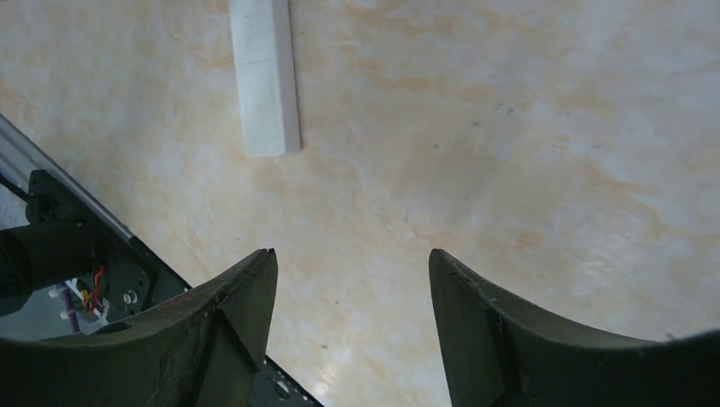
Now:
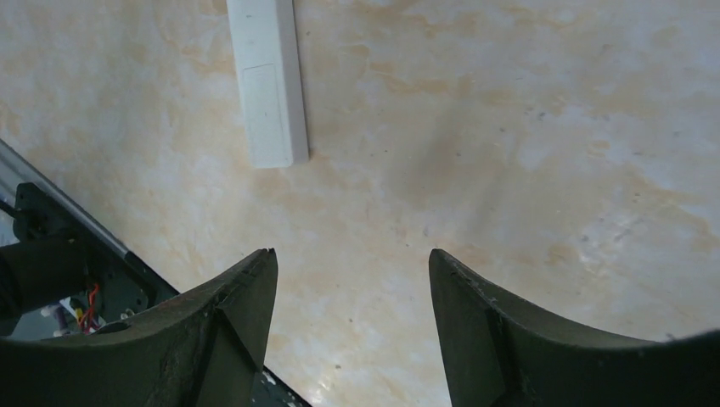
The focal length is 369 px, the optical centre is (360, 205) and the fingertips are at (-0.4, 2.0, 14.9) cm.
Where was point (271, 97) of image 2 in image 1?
[266, 91]
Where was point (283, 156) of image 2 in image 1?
[276, 146]
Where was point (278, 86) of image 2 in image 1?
[273, 80]
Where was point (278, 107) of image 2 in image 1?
[272, 100]
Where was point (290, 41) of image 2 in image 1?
[285, 40]
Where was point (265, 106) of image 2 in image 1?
[260, 99]
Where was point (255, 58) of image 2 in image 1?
[253, 55]
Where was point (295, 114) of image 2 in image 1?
[287, 107]
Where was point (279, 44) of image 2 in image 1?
[274, 42]
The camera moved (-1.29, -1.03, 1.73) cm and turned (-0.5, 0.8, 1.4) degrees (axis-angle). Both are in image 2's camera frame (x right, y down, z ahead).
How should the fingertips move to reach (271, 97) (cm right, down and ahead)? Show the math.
Match in image 1: (266, 91)
Lens distortion: small
Without the rotation = (266, 91) rotated by (0.5, -0.8, -1.4) degrees = (257, 89)
Shift in x = 257 − 271 = -14 px
Pixels from centre = 257 − 360 = -103 px
Depth = (focal length × move right − pixels from centre × move ahead) / shift = (369 × (-1.29) − (-103) × 1.73) / (-14) = (-476.01 − (-178.19)) / (-14) = -297.82 / (-14) = 21.3 cm
Right of the camera = (x − centre x) × depth / focal length = (271 − 360) × 21.3 / 369 = -5.1 cm
Down from the camera = (y − centre y) × depth / focal length = (97 − 205) × 21.3 / 369 = -6.2 cm
From the fingertips = (right, down, depth) − fingertips = (-5.1, -6.2, 21.3) − (-0.4, 2.0, 14.9) = (-4.7, -8.2, 6.4) cm
Between the fingers? no
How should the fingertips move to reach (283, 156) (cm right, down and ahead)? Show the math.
Match in image 1: (276, 146)
Lens distortion: small
Without the rotation = (276, 146) rotated by (0.5, -0.8, -1.4) degrees = (269, 145)
Shift in x = 269 − 283 = -14 px
Pixels from centre = 269 − 360 = -91 px
Depth = (focal length × move right − pixels from centre × move ahead) / shift = (369 × (-1.29) − (-91) × 1.73) / (-14) = (-476.01 − (-157.43)) / (-14) = -318.58 / (-14) = 22.8 cm
Right of the camera = (x − centre x) × depth / focal length = (283 − 360) × 22.8 / 369 = -4.8 cm
Down from the camera = (y − centre y) × depth / focal length = (156 − 205) × 22.8 / 369 = -3.0 cm
From the fingertips = (right, down, depth) − fingertips = (-4.8, -3.0, 22.8) − (-0.4, 2.0, 14.9) = (-4.4, -5.0, 7.9) cm
Between the fingers? no
